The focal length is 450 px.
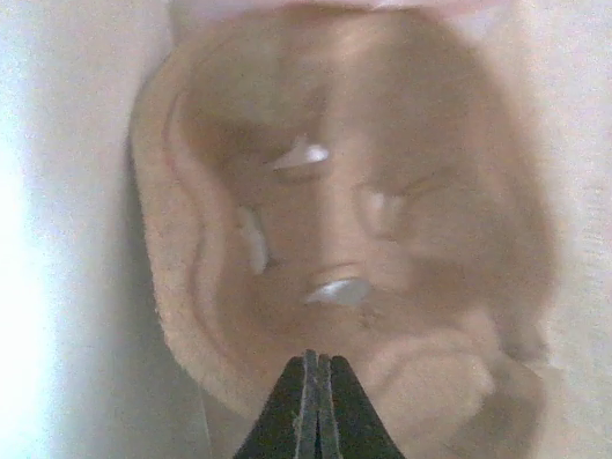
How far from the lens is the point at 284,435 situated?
2.55 inches

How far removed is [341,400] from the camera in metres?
0.073

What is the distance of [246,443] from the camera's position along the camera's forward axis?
62 millimetres

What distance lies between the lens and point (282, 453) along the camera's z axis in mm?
61

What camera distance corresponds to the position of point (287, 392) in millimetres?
76

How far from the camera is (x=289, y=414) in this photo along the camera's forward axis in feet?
0.230

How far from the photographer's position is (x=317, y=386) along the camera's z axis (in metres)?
0.079
